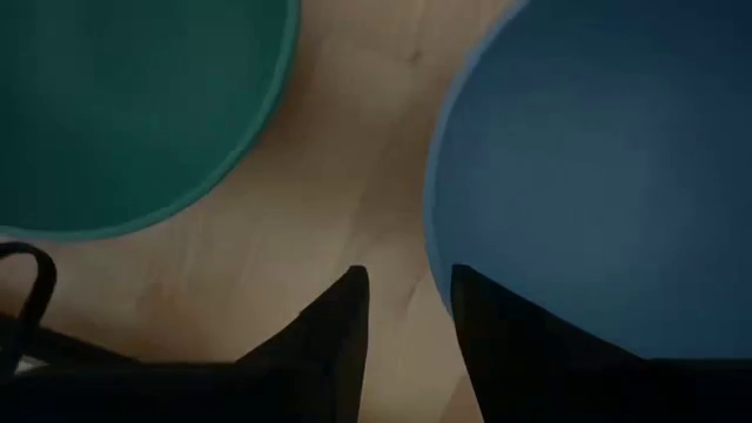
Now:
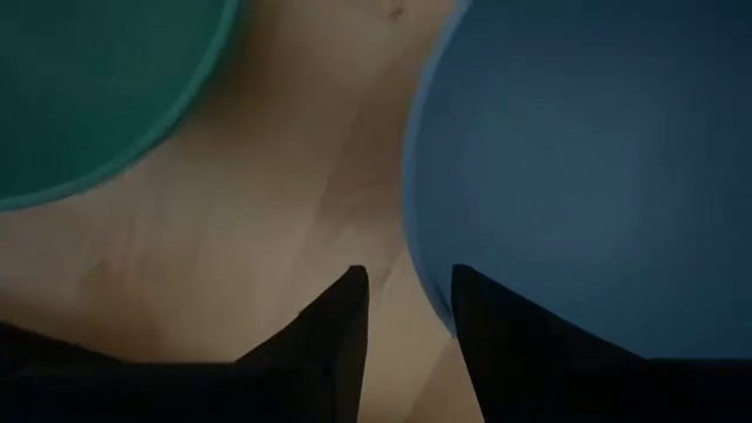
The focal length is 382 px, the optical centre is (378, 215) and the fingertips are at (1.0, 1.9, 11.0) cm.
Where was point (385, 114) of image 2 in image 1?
[408, 146]
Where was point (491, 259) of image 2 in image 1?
[508, 276]
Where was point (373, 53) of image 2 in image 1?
[396, 93]
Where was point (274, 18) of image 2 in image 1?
[310, 67]
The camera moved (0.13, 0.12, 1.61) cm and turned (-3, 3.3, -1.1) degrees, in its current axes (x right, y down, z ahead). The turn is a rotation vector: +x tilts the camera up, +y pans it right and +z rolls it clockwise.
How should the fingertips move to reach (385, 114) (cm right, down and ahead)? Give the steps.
Match in image 1: (408, 146)
Lens distortion: small
Without the rotation = (408, 146) rotated by (3, -3.3, 1.1) degrees = (388, 126)
Parallax in y = 126 - 114 = 12 px
Pixels from centre = 126 - 215 = -89 px
Depth = (focal length * move down - pixels from centre * move ahead) / parallax = (382 * 0.12 - (-89) * 1.61) / 12 = (45.84 - (-143.29)) / 12 = 189.13 / 12 = 15.8 cm
Right of the camera = (x - centre x) * depth / focal length = (385 - 378) * 15.8 / 382 = 0.3 cm
Down from the camera = (y - centre y) * depth / focal length = (114 - 215) * 15.8 / 382 = -4.2 cm
Offset = (right, down, depth) - fingertips = (0.3, -4.2, 15.8) - (1.0, 1.9, 11.0) = (-0.7, -6.1, 4.8) cm
Between the fingers? no
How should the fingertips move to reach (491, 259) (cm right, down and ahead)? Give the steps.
Match in image 1: (508, 276)
Lens distortion: small
Without the rotation = (508, 276) rotated by (3, -3.3, 1.1) degrees = (482, 257)
Parallax in x = 482 - 491 = -9 px, too small to triangulate
Estimated depth ≈ 15.3 cm
Right of the camera = (x - centre x) * depth / focal length = (491 - 378) * 15.3 / 382 = 4.5 cm
Down from the camera = (y - centre y) * depth / focal length = (259 - 215) * 15.3 / 382 = 1.8 cm
Offset = (right, down, depth) - fingertips = (4.5, 1.8, 15.3) - (1.0, 1.9, 11.0) = (3.5, -0.1, 4.3) cm
Between the fingers? no
